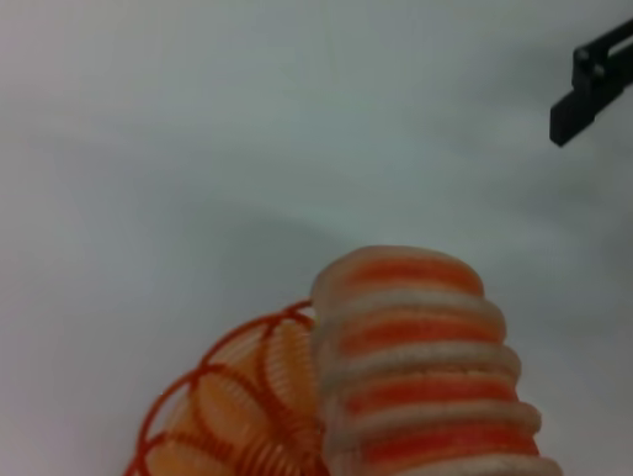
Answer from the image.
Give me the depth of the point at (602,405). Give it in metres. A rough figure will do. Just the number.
0.32
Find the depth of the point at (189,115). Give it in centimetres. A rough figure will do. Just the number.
40
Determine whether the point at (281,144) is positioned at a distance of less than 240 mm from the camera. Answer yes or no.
No
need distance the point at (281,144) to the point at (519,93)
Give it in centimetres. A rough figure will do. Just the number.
13
